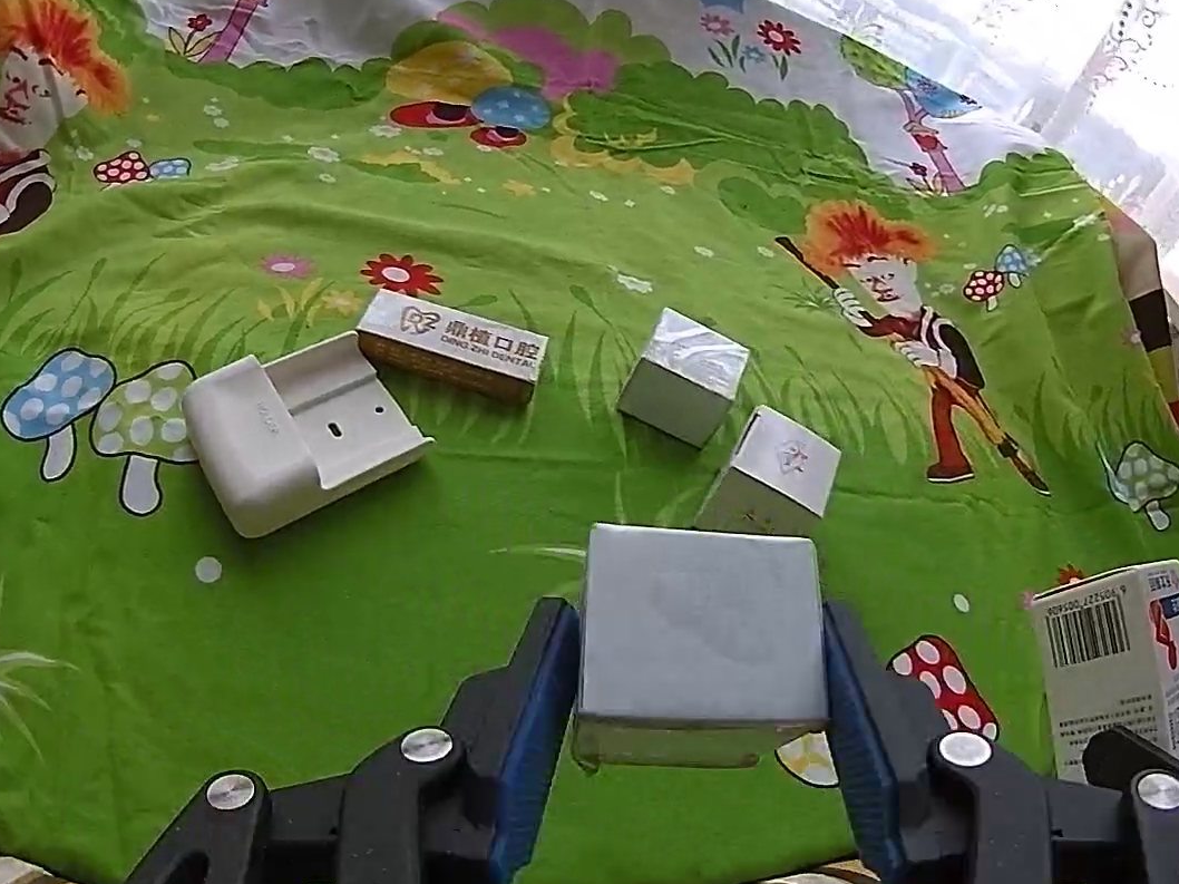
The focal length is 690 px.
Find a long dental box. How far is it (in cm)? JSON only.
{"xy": [456, 342], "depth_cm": 26.8}
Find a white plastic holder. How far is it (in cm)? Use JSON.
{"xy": [292, 435], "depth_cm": 20.1}
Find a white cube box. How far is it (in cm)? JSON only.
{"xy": [773, 474], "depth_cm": 25.3}
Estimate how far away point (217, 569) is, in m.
0.183
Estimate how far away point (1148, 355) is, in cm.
43.7
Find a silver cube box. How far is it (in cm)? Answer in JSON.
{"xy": [684, 390], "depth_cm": 28.5}
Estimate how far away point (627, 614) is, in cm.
10.3
